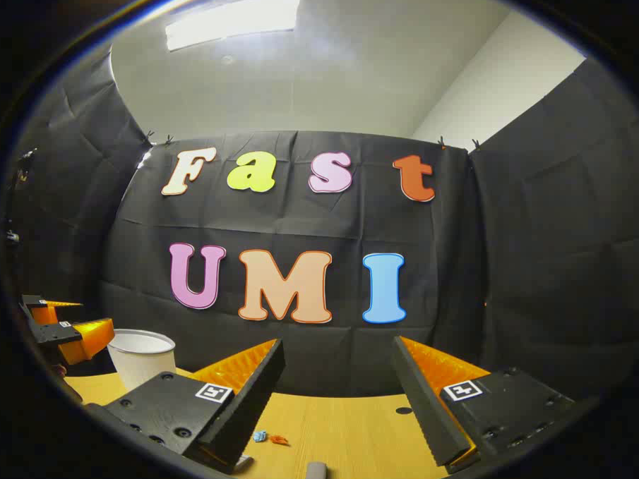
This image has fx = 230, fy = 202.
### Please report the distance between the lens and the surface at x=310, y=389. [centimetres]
The distance between the lens and the surface at x=310, y=389 is 67.5 cm.

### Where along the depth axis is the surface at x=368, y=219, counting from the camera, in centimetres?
Along the camera's viewing axis, the surface at x=368, y=219 is 92.1 cm out.

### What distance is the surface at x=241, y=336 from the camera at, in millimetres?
Measured from the camera, the surface at x=241, y=336 is 736 mm away.

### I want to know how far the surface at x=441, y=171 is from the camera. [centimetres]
The range from the camera to the surface at x=441, y=171 is 105.7 cm.

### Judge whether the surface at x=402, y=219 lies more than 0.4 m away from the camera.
Yes.

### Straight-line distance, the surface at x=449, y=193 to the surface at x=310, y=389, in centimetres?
The surface at x=449, y=193 and the surface at x=310, y=389 are 117.6 cm apart.

